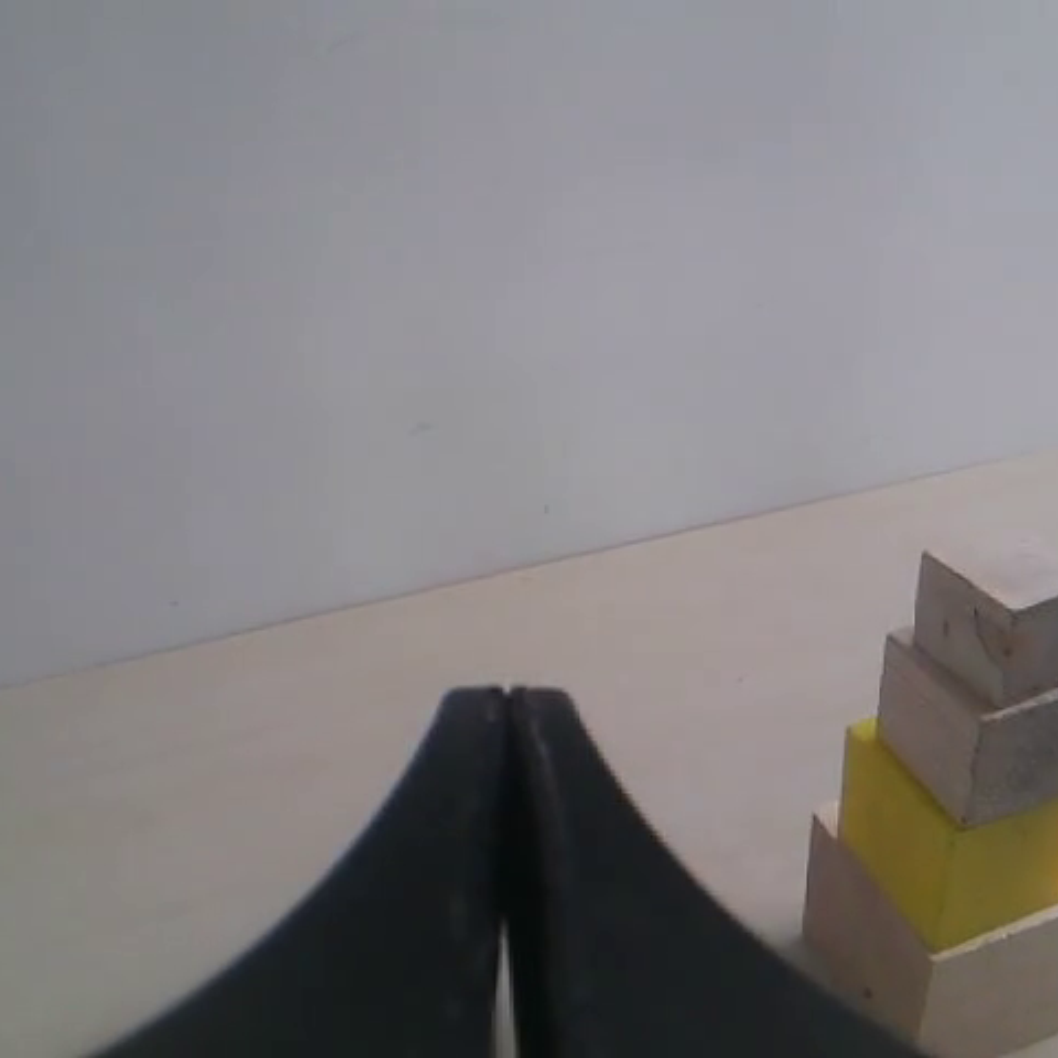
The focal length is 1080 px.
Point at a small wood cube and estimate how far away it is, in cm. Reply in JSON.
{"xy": [1010, 618], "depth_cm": 33.2}
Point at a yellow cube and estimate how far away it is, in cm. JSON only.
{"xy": [957, 880], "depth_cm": 38.0}
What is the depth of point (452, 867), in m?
0.080
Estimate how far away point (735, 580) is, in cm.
72.4
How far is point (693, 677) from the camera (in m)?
0.646
